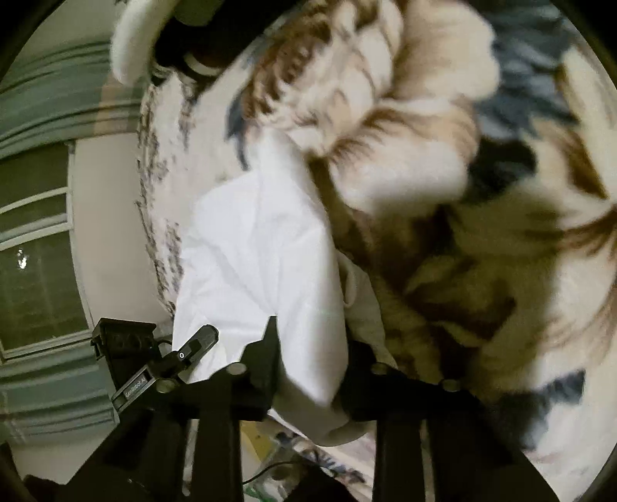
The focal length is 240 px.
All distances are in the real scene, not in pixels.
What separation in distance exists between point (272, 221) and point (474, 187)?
87 millimetres

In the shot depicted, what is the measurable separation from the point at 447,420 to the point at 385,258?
7.3cm

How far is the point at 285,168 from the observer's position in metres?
0.100

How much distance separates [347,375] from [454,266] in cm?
5.8

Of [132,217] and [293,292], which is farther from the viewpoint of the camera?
[132,217]

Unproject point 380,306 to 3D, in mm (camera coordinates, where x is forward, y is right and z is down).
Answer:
(110, 35, 21)

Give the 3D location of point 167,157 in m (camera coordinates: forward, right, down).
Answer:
(0.454, -0.332, -0.247)

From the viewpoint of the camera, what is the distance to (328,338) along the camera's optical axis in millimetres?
81

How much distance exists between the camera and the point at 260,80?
0.156 meters

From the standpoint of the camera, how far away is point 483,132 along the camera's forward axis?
62 millimetres

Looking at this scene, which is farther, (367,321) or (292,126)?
(292,126)

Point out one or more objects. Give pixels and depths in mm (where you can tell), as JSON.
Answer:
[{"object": "window", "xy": [34, 270]}, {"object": "blanket", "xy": [481, 251], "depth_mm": 71}]

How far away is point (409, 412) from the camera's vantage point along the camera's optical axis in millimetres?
55

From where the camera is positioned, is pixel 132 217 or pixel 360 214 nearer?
pixel 360 214

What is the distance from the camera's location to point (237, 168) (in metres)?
0.209

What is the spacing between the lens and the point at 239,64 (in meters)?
0.179

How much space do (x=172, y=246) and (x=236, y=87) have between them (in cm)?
42.5

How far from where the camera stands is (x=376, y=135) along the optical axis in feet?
0.310
